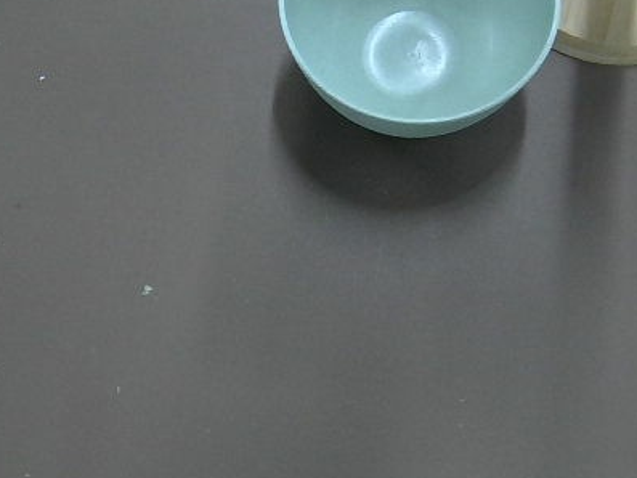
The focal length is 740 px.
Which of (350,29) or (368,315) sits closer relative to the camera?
(368,315)

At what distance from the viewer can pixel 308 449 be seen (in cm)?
35.8

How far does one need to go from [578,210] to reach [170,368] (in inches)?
8.88

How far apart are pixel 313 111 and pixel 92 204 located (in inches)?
5.09

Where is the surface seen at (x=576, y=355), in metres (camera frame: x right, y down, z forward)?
(0.129, 0.058, 0.364)

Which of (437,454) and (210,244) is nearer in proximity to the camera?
(437,454)

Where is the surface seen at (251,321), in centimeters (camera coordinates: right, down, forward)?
(-3.5, 4.2, 37.9)

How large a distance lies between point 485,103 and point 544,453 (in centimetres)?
17.6

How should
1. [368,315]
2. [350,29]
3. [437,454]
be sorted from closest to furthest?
[437,454]
[368,315]
[350,29]

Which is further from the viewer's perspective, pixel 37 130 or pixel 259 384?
pixel 37 130

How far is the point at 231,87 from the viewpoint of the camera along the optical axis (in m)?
0.419

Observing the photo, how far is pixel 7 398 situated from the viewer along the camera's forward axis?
37.6 cm

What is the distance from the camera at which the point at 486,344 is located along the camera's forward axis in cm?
36.8

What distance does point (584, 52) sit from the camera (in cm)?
40.9

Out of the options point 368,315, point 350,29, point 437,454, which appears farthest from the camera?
point 350,29

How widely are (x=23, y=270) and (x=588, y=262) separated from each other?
0.294 meters

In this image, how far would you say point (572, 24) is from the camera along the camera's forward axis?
1.337 feet

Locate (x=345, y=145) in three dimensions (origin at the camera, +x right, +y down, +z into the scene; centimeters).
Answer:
(1.5, -5.0, 40.5)

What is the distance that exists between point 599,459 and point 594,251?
0.105 m

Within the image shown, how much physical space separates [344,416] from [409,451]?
0.120 ft

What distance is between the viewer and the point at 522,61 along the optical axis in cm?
37.0

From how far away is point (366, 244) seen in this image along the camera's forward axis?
0.388m

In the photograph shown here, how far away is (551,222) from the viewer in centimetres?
38.5
